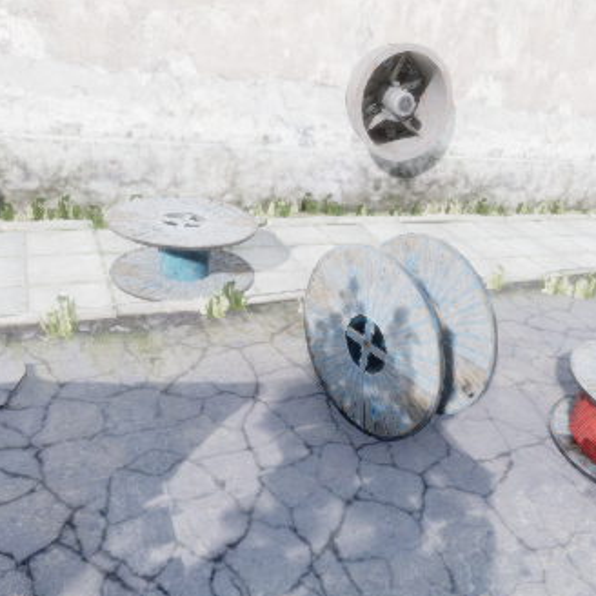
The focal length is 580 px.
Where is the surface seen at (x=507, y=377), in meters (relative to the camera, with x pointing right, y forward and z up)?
(2.89, 7.54, -1.09)

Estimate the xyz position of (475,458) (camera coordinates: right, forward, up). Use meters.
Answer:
(1.95, 6.03, -1.77)

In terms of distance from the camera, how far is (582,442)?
6155mm

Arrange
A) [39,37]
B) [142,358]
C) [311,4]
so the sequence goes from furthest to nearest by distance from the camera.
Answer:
[311,4]
[39,37]
[142,358]

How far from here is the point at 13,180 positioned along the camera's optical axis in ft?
35.0

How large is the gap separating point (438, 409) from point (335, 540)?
6.87ft

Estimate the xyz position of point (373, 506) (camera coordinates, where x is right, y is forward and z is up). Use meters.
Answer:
(0.74, 5.38, -1.99)

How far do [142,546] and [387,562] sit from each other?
2.02m

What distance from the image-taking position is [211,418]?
6.41 meters

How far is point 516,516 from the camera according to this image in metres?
5.30

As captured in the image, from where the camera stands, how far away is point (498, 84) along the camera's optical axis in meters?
12.8

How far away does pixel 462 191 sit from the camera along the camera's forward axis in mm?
13788

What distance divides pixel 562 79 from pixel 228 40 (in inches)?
311

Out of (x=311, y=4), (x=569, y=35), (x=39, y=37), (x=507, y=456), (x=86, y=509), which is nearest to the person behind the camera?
(x=86, y=509)

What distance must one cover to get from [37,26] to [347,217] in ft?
19.6

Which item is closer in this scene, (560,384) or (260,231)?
(560,384)

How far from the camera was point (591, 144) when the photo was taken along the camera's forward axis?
47.6ft

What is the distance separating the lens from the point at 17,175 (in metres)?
10.6

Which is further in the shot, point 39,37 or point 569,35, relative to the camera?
point 569,35

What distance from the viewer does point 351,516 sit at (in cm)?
525

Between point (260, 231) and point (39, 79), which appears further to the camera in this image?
point (260, 231)

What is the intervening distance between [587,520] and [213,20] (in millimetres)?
9556

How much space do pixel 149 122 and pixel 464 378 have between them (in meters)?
7.53
